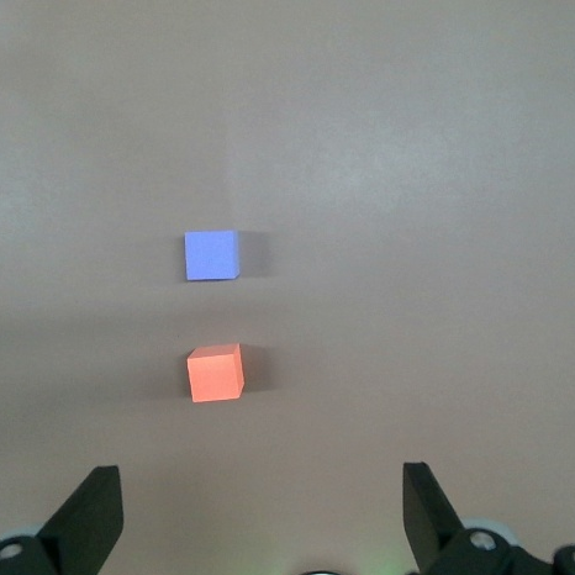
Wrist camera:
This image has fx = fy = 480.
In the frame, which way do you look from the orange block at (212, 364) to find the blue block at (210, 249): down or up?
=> Up
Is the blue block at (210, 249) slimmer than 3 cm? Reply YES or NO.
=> NO
